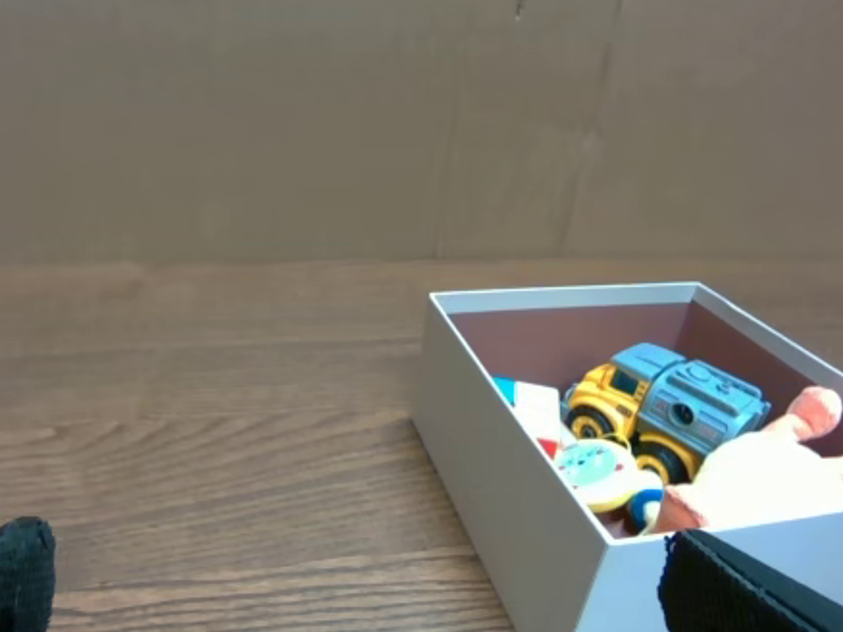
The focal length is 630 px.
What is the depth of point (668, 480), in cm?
33.9
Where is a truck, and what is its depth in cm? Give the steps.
Position in the image: (657, 397)
Edges: (637, 461), (688, 360)
Size in the image = √((688 − 637)² + (461 − 360)²) = 113 px
Real size ≈ 6.4 cm
Depth = focal length × real size ÷ size in the image = 630 × 6.4 ÷ 113 = 35.7 cm
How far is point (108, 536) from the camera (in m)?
0.307
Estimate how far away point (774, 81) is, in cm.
62.8
